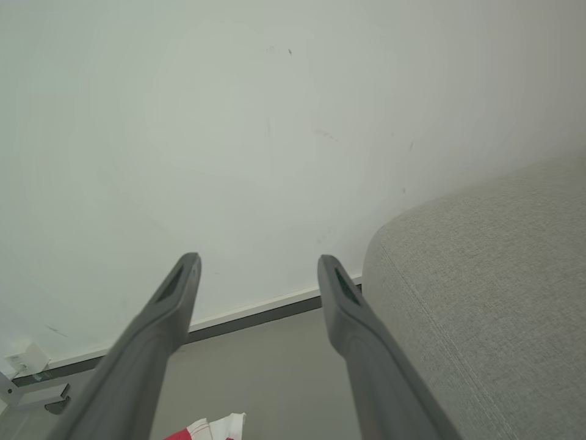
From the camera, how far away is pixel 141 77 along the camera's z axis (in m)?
0.56

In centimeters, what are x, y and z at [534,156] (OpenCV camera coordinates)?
(51.3, -13.5, 67.8)

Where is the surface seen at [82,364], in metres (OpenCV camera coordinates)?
(-0.670, 0.459, 0.836)

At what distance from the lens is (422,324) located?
0.30 m

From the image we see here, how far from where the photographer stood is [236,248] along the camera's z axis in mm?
722

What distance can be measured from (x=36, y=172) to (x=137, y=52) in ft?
1.17

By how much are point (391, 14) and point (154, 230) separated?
2.128 feet

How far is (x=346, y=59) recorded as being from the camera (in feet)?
1.90

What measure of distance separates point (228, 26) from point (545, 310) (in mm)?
602

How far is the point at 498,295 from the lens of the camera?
0.871 feet

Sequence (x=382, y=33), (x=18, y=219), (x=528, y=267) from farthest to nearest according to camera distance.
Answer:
(x=18, y=219)
(x=382, y=33)
(x=528, y=267)

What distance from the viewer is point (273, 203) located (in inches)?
26.87

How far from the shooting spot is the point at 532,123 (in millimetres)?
651

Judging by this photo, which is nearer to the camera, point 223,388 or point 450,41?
point 450,41

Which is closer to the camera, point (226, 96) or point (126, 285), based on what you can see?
point (226, 96)

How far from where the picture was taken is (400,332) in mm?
327

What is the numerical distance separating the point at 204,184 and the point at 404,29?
47.9cm
